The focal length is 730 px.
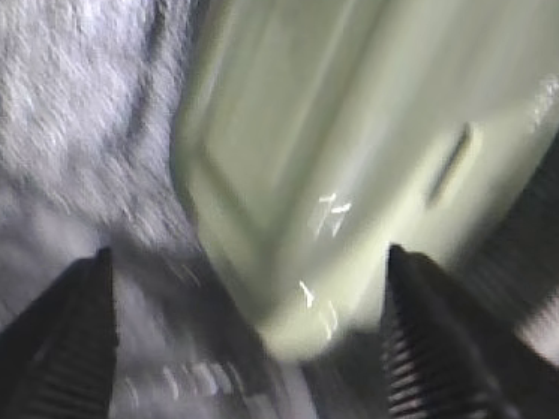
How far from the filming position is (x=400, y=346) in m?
0.109

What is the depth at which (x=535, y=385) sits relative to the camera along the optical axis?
8.2 centimetres

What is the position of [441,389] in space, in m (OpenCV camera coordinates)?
(0.020, 0.022, 0.093)

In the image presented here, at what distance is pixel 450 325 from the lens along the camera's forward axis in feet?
0.306

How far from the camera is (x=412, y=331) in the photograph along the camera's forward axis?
0.103 meters

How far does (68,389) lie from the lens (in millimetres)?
95

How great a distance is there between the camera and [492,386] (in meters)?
0.081

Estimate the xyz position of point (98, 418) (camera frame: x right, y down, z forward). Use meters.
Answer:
(-0.027, 0.030, 0.110)

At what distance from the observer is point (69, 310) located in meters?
0.096

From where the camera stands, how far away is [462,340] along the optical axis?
0.091m

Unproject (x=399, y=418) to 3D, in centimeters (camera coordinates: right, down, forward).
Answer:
(1.7, 3.0, 11.2)

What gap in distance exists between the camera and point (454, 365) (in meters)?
0.088
